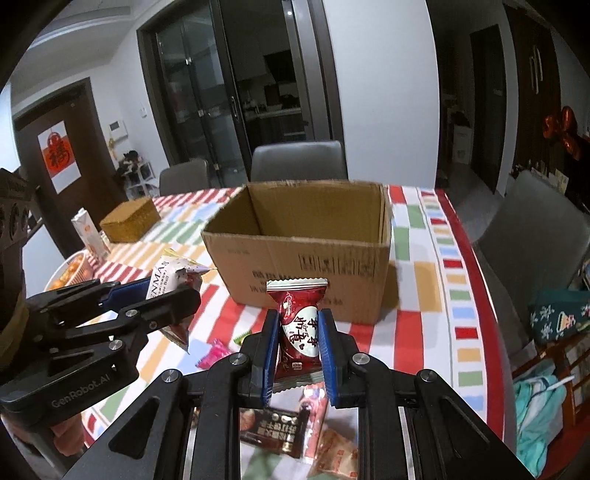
Looking through the camera, the red candy packet at pixel (x=299, y=325) is about 11 centimetres away.
From the viewpoint of this photo, pixel (x=183, y=82) is 129 centimetres away.
Pixel (x=442, y=351) lies at roughly 25 centimetres from the camera.
Measured from the camera, the farther of pixel (x=300, y=359) and pixel (x=346, y=208) is pixel (x=346, y=208).
The z-distance from the camera to pixel (x=190, y=142) is 169 centimetres.
The range from the camera to pixel (x=229, y=404) is 6 centimetres.
In the real scene, the red candy packet at pixel (x=299, y=325) and pixel (x=442, y=351) are separated by 26 centimetres, point to point.
Looking through the camera, pixel (x=338, y=217) is about 37 centimetres away.
